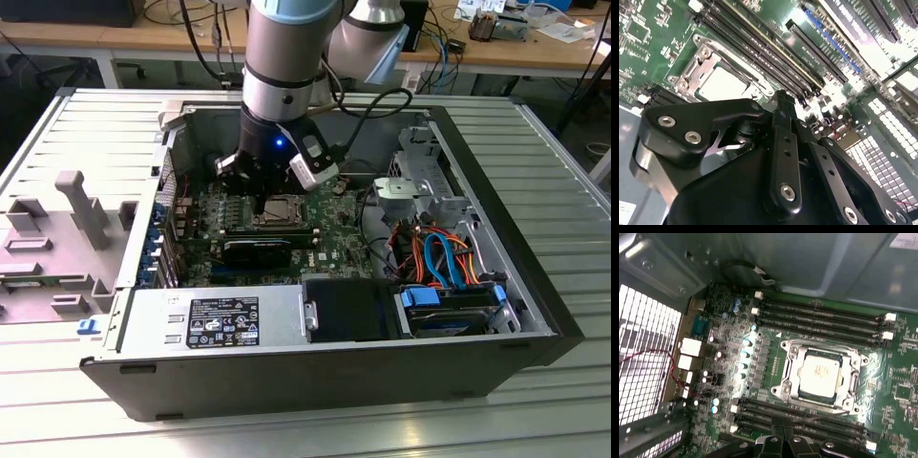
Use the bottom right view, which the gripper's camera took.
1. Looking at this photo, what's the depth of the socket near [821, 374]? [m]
0.208 m.
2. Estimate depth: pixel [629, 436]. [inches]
6.3 in.
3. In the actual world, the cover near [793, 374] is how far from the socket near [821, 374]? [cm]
3.1 cm.
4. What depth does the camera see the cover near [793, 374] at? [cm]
21.4 cm.
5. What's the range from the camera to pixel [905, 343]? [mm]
207 mm.
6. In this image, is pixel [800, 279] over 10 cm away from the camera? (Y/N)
Y.
